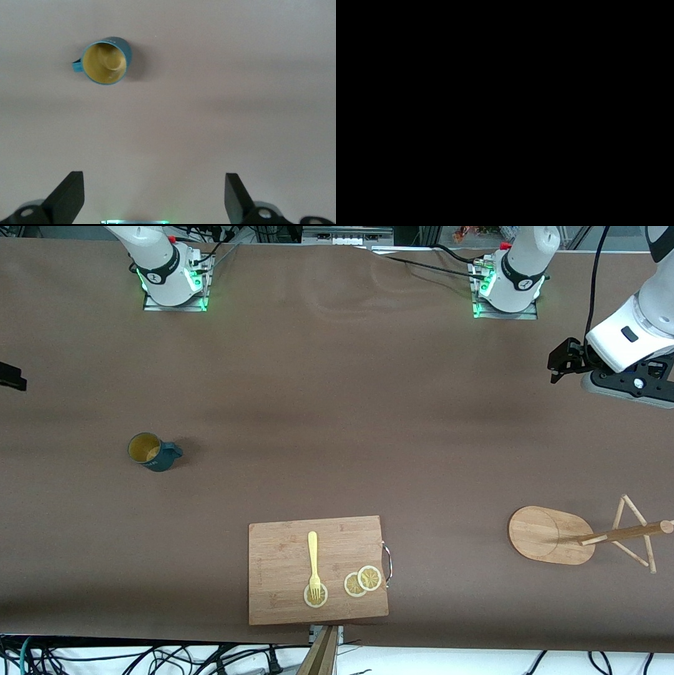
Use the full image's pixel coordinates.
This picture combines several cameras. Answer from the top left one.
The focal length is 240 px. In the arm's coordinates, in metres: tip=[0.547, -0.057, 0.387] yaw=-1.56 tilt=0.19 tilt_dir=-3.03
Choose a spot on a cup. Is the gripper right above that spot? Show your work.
Cup: at (104, 61)
Going straight down, the gripper lands at: (162, 64)
Offset right in the image ≈ -0.125 m
Offset up in the image ≈ 0.007 m
Image right, in the arm's axes = (cos(yaw), sin(yaw)) = (cos(-1.56), sin(-1.56)) = (0.011, -1.000)
Image up, in the arm's axes = (-sin(yaw), cos(yaw)) = (1.000, 0.011)
Move = offset right * image right + offset up * image up = -0.125 * (0.011, -1.000) + 0.007 * (1.000, 0.011) = (0.006, 0.125) m
New position = tip + move = (0.547, -0.057) + (0.006, 0.125) = (0.553, 0.068) m
Length of the move = sqrt(0.006^2 + 0.125^2) = 0.125 m
Lined up (within 0.02 m)? 0.125 >= 0.02, so no
